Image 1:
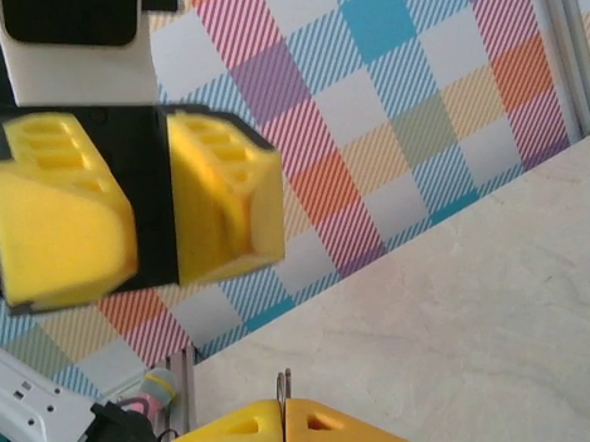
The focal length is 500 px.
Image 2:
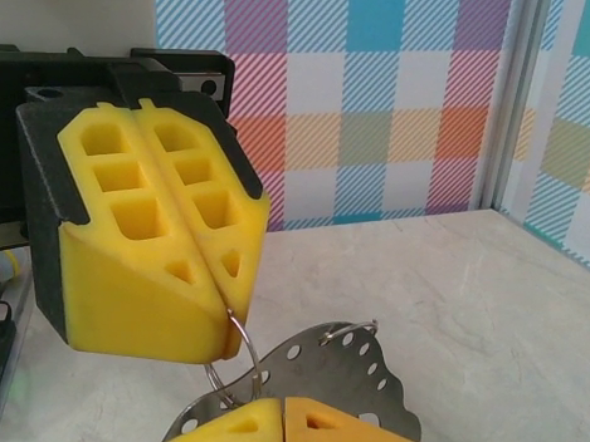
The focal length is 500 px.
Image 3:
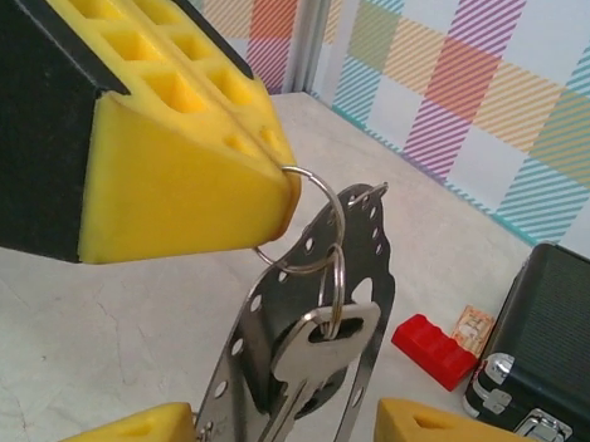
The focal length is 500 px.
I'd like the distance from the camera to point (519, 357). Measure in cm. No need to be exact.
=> 35 centimeters.
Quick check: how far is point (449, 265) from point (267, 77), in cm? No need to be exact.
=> 51 centimeters.
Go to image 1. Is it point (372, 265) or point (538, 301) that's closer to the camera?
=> Point (538, 301).
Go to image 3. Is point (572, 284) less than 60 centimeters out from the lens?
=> Yep.
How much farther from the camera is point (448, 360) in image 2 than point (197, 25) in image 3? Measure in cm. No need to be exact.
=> 38 centimeters.
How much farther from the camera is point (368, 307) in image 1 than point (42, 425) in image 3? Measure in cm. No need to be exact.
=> 34 centimeters.
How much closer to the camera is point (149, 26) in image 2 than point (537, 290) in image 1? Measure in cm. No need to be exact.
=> 39 centimeters.
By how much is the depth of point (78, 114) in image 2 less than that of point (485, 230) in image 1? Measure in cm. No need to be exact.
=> 56 centimeters.
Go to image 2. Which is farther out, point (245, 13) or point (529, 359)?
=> Point (245, 13).
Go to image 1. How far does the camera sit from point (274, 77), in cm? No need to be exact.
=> 69 centimeters.
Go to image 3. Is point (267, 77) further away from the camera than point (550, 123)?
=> Yep.
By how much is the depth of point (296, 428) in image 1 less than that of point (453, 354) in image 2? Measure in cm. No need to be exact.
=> 43 centimeters.
